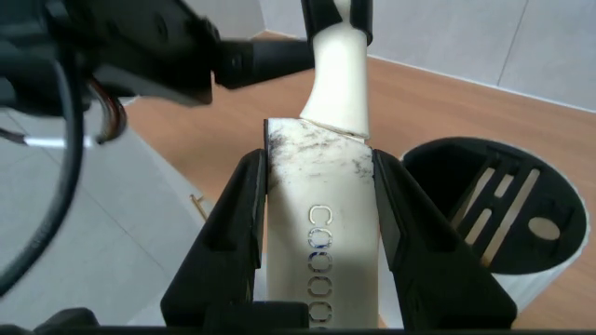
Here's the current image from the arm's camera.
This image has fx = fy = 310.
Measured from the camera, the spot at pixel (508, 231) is 23.1 cm away.
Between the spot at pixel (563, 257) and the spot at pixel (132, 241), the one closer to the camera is the spot at pixel (563, 257).
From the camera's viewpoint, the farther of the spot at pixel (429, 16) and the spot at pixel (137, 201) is the spot at pixel (137, 201).
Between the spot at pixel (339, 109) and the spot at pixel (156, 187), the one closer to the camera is the spot at pixel (339, 109).
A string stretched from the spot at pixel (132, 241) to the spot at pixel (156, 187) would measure 22.0 cm.
